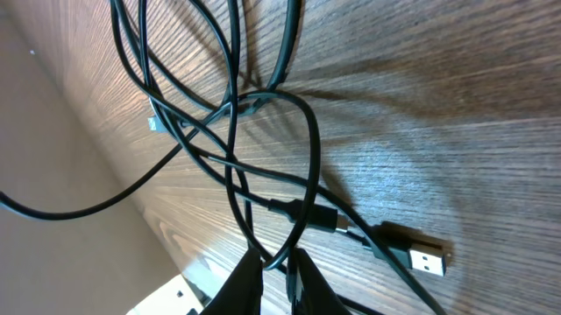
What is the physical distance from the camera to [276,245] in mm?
225

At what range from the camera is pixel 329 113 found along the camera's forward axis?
11.7 cm

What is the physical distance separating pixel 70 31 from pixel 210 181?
0.24 metres

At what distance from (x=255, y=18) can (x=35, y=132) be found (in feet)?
2.14

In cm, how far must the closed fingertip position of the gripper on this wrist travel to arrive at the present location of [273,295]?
23.2

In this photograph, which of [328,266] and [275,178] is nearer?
[275,178]

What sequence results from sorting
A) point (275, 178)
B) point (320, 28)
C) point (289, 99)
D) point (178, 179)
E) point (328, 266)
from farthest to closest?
1. point (178, 179)
2. point (328, 266)
3. point (275, 178)
4. point (289, 99)
5. point (320, 28)

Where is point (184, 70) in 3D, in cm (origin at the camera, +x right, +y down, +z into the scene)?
(-6.0, -5.5, 18.1)

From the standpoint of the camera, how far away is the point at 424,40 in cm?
7.9

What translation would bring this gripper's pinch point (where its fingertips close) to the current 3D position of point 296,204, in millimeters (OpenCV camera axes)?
(10, -11, 49)

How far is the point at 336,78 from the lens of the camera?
0.348ft

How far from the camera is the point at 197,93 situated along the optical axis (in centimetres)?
18.5

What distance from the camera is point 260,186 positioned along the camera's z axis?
18.8 centimetres

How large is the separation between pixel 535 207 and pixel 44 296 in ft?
2.58

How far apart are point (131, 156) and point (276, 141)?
34.7 centimetres

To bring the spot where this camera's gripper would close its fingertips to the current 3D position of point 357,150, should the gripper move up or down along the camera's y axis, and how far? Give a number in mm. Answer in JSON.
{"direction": "up", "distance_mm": 38}

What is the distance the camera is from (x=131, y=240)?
672 millimetres

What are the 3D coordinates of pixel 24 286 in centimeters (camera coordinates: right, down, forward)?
(-49.9, 25.6, 55.5)

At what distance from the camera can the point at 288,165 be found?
156 mm

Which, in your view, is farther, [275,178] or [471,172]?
[275,178]

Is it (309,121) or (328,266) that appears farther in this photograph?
(328,266)

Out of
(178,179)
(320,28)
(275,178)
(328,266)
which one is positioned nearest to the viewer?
(320,28)

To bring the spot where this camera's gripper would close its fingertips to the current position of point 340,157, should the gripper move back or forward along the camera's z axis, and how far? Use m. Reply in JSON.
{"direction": "forward", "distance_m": 0.031}

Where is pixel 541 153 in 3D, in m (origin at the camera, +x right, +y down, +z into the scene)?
(0.069, -0.001, 0.074)

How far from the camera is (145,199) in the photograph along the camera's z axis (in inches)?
20.98

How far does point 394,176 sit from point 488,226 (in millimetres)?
34

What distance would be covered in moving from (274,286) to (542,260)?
230 mm
